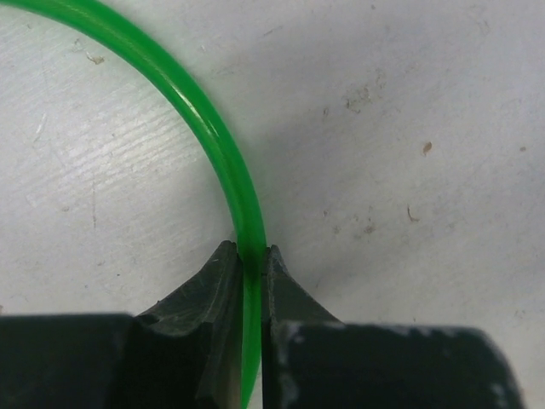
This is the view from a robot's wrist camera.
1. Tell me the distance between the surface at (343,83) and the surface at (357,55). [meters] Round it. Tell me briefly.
My estimate is 0.01 meters.
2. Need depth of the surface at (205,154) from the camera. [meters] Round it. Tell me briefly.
0.14 meters, roughly.
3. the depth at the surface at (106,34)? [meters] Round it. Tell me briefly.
Roughly 0.12 meters.
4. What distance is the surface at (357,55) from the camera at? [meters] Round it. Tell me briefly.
Somewhere near 0.14 meters.
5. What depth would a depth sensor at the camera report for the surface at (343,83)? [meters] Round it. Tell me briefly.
Somewhere near 0.14 meters.
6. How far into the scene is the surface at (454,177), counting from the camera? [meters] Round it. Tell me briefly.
0.15 meters or so.
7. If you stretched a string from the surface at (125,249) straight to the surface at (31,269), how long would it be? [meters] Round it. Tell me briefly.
I get 0.04 meters.
